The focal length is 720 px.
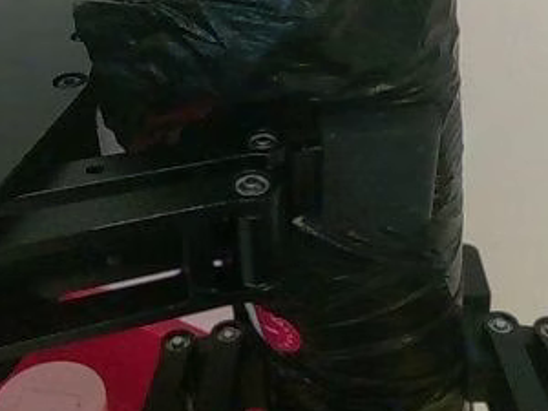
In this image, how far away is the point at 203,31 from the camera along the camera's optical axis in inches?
4.01

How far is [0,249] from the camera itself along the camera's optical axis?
8.6 cm

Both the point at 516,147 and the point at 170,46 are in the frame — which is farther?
the point at 516,147

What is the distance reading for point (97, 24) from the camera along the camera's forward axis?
10.9 cm

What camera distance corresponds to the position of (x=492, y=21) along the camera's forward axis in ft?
0.82

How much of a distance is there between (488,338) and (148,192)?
78 mm

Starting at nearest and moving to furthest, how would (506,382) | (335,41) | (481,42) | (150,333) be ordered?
(335,41) → (506,382) → (481,42) → (150,333)

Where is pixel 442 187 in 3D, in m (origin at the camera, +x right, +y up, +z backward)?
(0.028, 0.003, -0.117)

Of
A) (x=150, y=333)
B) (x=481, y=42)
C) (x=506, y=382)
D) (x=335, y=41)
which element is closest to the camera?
(x=335, y=41)

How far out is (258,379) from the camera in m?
0.15

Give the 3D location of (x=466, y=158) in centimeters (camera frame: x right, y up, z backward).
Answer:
(7.7, 1.9, -28.1)

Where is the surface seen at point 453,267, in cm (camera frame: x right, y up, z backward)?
(3.2, -1.1, -12.9)

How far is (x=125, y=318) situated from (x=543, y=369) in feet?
0.27

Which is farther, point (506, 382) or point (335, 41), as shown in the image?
point (506, 382)

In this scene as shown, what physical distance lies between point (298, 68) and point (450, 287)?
53 mm

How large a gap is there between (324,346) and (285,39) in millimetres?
57

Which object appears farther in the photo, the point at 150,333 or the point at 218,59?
the point at 150,333

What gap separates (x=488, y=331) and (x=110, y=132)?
0.273ft

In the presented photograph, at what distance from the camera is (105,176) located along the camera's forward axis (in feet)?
0.36

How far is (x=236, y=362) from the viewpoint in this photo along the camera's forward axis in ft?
0.48

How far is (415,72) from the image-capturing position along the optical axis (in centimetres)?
10.5

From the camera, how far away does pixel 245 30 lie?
0.327 ft

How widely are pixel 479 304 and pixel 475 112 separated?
135 mm
